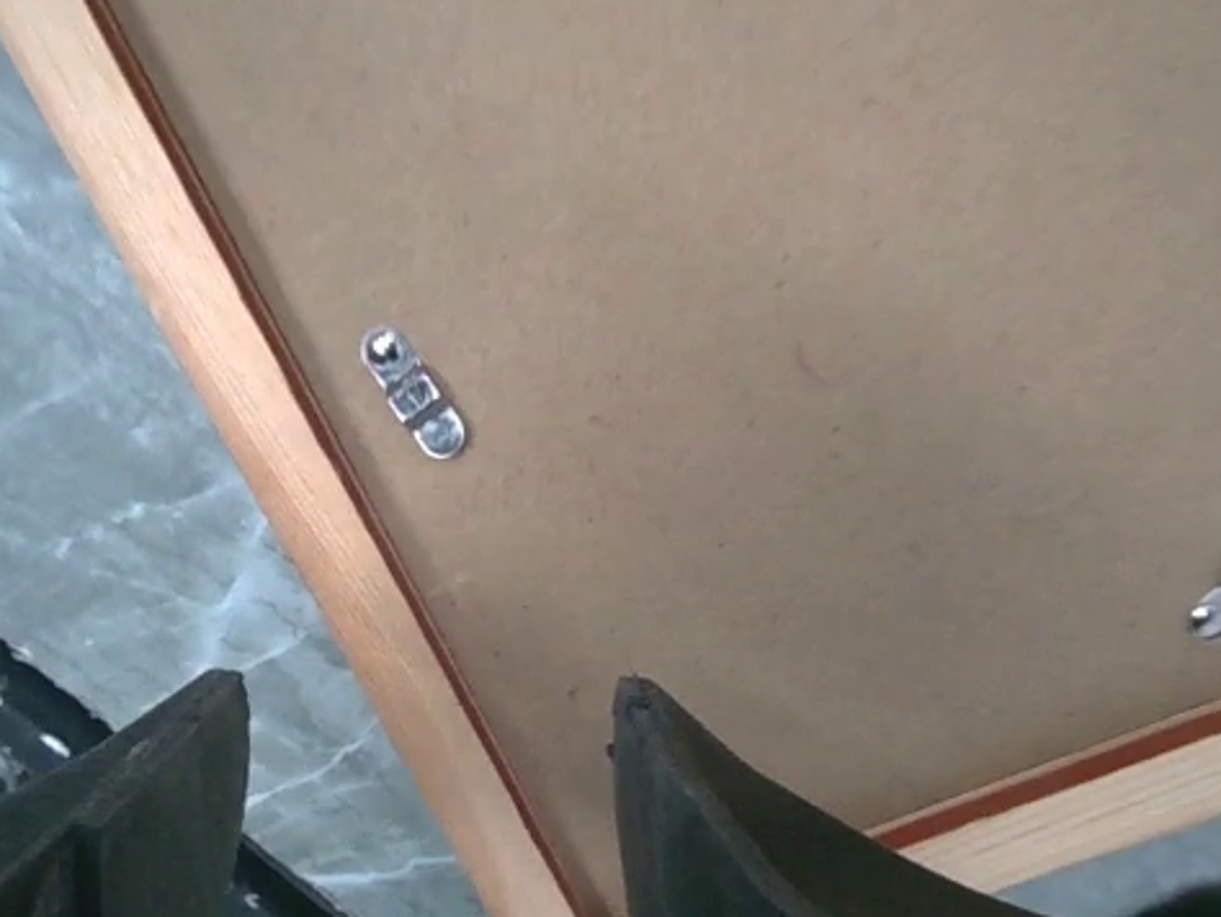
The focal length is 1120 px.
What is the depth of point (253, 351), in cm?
17.9
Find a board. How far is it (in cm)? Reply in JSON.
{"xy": [946, 279], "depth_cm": 17.2}
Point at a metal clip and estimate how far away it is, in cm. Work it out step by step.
Pixel: (416, 400)
Opposite edges: (369, 332), (454, 455)
Span in pixels = sqrt((454 - 369)^2 + (455 - 332)^2) = 150 px
Actual span: about 2.5 cm
Distance from the camera = focal length * actual span / span in pixels = 1120 * 2.5 / 150 = 18.7 cm
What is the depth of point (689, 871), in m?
0.096
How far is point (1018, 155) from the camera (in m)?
0.166
